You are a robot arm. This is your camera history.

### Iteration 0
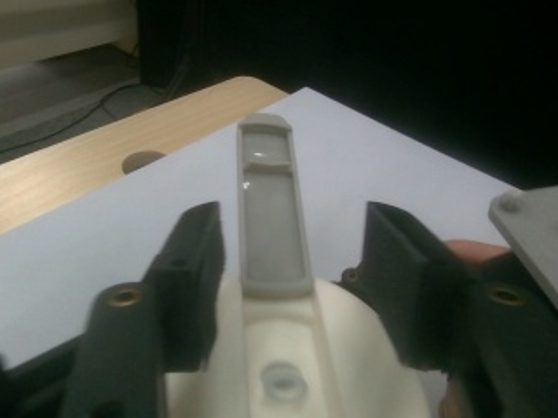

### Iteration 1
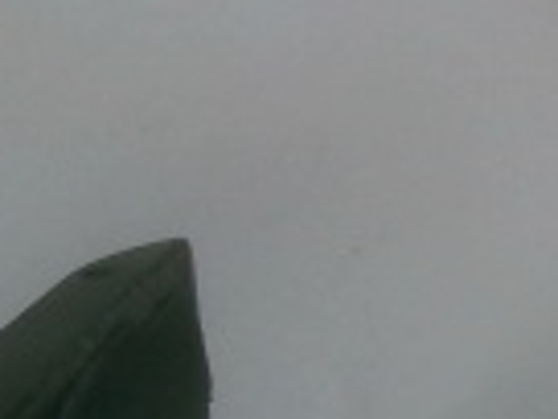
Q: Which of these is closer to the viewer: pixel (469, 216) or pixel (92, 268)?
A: Pixel (92, 268) is closest.
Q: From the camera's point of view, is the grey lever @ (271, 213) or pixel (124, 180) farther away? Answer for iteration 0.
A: Pixel (124, 180) is the farther one.
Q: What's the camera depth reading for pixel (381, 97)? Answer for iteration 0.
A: 26.6 in, roughly.
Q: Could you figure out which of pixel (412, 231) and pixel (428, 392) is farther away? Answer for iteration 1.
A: Pixel (412, 231) sits farther back.
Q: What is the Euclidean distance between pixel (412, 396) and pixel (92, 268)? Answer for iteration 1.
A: About 3.1 in.
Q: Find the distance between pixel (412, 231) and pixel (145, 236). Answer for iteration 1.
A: Estimated: 2.0 in.
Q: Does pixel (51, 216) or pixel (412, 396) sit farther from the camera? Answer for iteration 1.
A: Pixel (51, 216) sits farther back.
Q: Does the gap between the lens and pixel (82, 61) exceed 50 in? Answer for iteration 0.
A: Yes.
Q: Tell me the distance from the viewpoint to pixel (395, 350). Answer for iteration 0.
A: 3.7 in, roughly.
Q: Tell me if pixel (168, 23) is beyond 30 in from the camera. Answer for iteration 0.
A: Yes.
